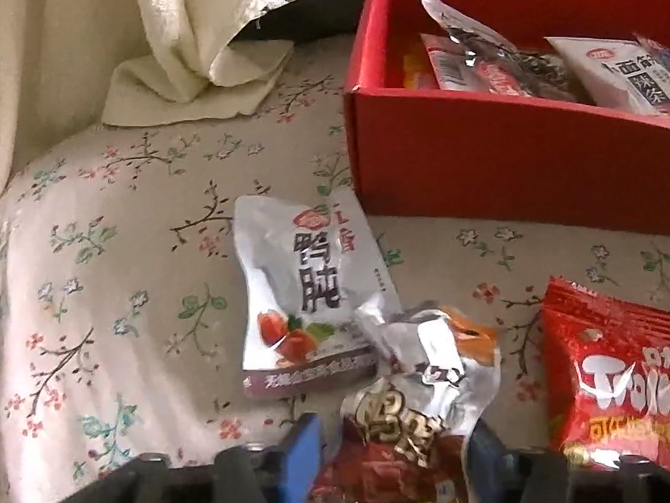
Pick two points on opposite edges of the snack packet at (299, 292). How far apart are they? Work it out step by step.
True span ~ 5.8 cm
Edge pixels: (247, 296), (393, 287)
Apparent span = sqrt((393 - 247)**2 + (296 - 287)**2) = 146 px
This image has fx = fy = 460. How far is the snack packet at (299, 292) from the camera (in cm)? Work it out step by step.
Depth = focal length * true span / apparent span = 460 * 5.8 / 146 = 18.3 cm
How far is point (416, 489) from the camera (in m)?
0.131
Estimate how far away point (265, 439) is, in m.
0.164
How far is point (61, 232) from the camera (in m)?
0.210
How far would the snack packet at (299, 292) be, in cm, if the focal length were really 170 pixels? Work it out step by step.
Depth = focal length * true span / apparent span = 170 * 5.8 / 146 = 6.8 cm
